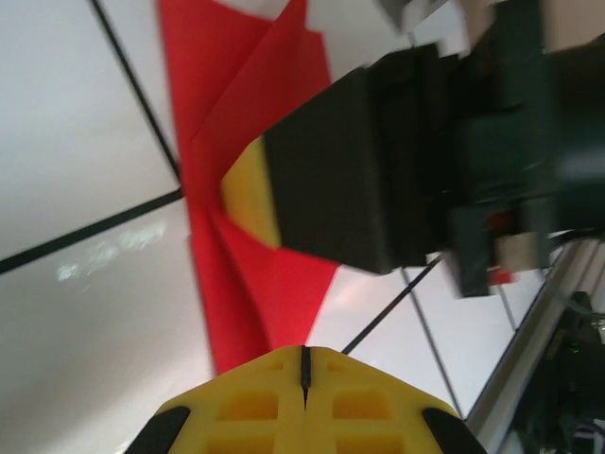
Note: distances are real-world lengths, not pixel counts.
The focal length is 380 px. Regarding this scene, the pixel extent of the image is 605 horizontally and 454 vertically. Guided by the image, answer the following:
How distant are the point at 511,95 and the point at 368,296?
0.135 metres

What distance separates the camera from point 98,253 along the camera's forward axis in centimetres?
12.2

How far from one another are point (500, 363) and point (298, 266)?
0.653 ft

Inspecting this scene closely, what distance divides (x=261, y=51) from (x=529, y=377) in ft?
1.031

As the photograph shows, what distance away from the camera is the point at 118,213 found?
12.7cm

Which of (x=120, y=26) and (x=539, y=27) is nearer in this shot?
(x=539, y=27)

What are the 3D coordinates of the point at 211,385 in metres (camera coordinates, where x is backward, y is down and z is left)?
(-0.072, 0.030, 0.017)

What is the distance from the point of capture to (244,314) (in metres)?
0.150

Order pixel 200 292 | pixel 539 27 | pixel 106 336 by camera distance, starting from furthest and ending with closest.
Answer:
pixel 200 292 > pixel 106 336 > pixel 539 27

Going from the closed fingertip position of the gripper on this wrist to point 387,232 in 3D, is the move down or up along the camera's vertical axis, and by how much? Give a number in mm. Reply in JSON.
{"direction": "up", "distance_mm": 33}

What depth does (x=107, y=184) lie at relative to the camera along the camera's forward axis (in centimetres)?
12.6

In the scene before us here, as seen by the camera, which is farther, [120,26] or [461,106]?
[120,26]

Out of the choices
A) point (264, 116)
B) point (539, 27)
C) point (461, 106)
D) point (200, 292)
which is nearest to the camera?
point (539, 27)

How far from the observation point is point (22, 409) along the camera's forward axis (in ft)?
0.345

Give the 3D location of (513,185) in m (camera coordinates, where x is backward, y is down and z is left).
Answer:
(-0.082, -0.010, -0.047)

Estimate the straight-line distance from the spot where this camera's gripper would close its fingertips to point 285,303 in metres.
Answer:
0.071

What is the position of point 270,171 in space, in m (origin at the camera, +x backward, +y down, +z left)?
(-0.114, -0.018, 0.009)

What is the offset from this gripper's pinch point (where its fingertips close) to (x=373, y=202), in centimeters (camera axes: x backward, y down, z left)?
(-1.2, -4.2, -1.9)

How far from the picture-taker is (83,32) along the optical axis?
12.7 centimetres

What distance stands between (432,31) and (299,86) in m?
0.153

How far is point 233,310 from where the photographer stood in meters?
0.147

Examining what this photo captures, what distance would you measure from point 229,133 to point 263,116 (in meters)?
0.022

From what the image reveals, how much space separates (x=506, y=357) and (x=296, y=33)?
0.883ft

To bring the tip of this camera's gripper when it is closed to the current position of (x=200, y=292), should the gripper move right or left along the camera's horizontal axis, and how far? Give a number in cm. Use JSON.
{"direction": "left", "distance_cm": 3.9}

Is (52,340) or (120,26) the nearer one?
(52,340)

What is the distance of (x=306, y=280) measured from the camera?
0.565 ft

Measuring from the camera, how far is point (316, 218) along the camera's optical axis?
112 mm
